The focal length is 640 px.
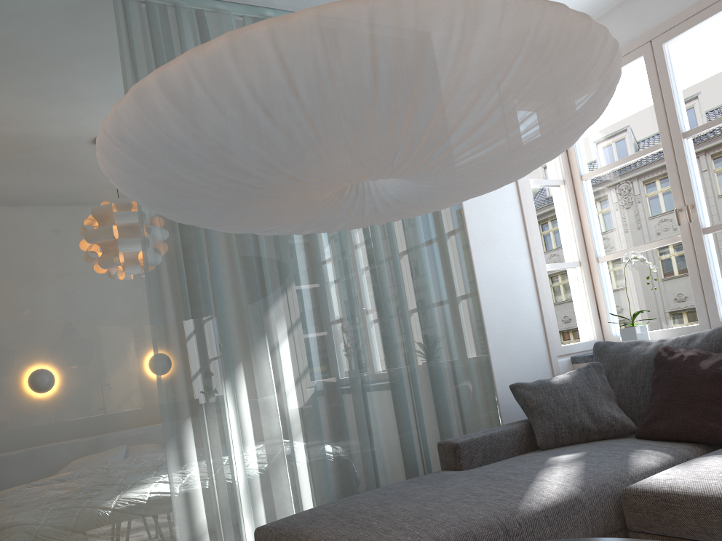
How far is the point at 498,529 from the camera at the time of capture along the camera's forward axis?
1939 millimetres

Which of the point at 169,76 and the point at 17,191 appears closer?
the point at 169,76

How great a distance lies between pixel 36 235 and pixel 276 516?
153 cm

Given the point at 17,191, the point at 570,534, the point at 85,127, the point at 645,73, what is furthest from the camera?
the point at 645,73

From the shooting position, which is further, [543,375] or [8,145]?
[543,375]

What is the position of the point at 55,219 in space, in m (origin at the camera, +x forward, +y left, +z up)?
(2.57, 1.21, 0.20)

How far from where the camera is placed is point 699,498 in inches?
76.8

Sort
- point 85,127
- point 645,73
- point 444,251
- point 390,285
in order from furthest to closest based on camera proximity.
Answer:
point 645,73, point 444,251, point 390,285, point 85,127

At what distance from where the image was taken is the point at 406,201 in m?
2.05

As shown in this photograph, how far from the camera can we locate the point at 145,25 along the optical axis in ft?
9.65

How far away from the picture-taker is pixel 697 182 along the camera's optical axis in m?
35.5

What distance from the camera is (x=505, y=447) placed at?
2997mm

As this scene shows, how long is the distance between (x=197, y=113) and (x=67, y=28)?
1774 millimetres

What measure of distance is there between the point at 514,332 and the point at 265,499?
5.65 feet

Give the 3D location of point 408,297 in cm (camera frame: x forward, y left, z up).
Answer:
(335, -25, -14)

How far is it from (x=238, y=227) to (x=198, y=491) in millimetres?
1229

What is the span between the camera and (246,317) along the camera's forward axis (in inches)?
113

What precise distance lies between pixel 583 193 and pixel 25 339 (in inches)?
128

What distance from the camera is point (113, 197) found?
106 inches

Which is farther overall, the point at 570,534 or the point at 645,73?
the point at 645,73

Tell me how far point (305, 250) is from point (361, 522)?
54.0 inches

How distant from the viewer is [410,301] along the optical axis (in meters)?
3.35

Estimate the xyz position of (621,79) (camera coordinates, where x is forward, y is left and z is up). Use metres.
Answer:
(29.23, -11.53, 8.41)
